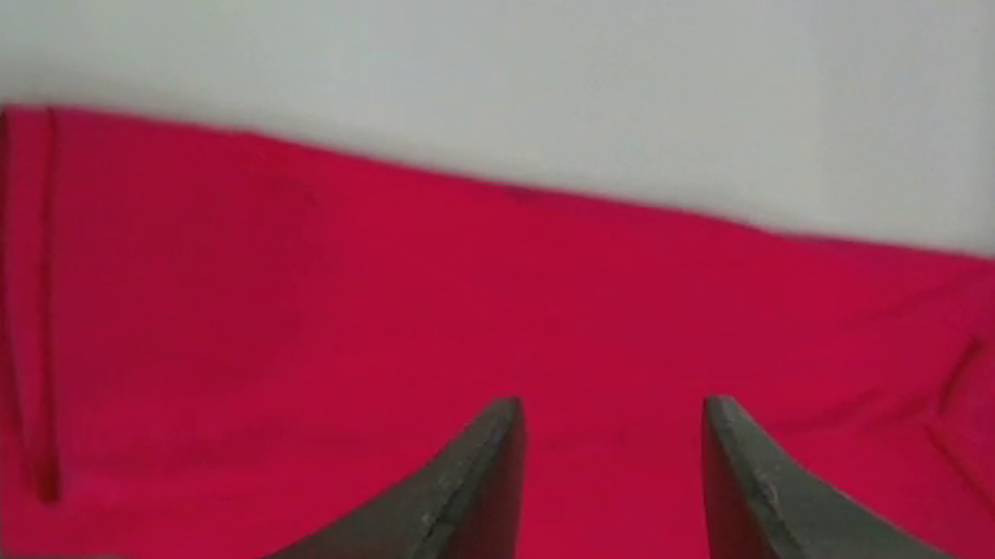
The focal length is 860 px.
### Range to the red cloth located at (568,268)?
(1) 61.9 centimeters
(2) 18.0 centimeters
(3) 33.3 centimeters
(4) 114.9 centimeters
(3) 33.3 centimeters

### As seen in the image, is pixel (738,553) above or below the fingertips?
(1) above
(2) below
(2) below

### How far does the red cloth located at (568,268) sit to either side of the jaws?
Left: 1.5 centimeters

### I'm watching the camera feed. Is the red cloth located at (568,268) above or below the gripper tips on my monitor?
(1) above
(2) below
(1) above

